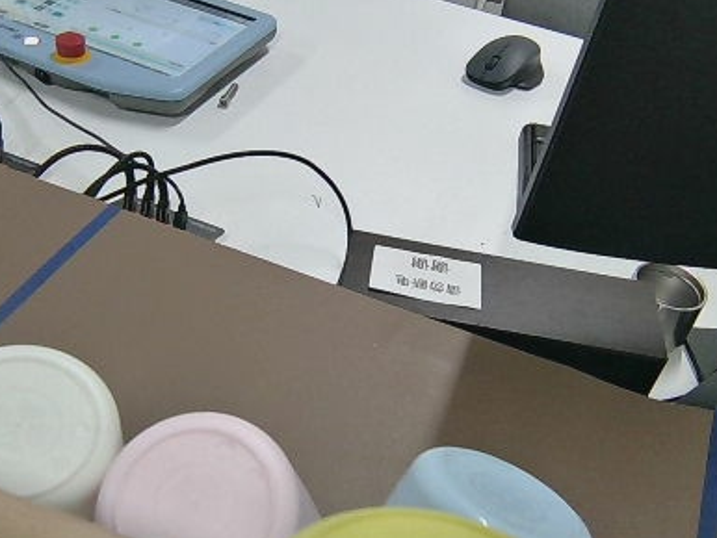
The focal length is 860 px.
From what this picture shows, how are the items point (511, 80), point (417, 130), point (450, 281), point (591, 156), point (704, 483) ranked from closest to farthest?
point (704, 483), point (591, 156), point (450, 281), point (417, 130), point (511, 80)

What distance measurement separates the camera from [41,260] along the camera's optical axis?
0.524 meters

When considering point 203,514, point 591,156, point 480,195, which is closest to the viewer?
point 203,514

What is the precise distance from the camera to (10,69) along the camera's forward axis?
854mm

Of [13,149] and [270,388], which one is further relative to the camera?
[13,149]

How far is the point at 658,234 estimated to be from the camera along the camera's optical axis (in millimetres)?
547

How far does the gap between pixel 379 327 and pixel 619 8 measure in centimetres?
21.9

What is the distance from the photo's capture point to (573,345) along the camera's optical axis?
586mm

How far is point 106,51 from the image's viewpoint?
0.873 m

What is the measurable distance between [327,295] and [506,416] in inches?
5.23

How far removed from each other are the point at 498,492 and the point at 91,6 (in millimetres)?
844

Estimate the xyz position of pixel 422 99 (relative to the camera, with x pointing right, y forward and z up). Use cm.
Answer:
(6.9, 94.2, 18.5)

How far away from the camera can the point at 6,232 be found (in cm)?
53.8

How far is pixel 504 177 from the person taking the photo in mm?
849

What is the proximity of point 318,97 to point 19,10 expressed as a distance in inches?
13.13

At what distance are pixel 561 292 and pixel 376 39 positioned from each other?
518mm

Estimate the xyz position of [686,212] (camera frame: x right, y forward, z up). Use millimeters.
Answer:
(199, 531, 34)

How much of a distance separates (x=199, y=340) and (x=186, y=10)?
58.2 centimetres

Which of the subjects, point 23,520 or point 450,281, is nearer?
point 23,520

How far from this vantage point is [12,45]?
85.3cm

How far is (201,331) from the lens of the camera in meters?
0.498

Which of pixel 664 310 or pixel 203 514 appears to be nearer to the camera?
pixel 203 514

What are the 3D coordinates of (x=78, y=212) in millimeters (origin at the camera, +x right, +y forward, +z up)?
(-185, 563, 37)
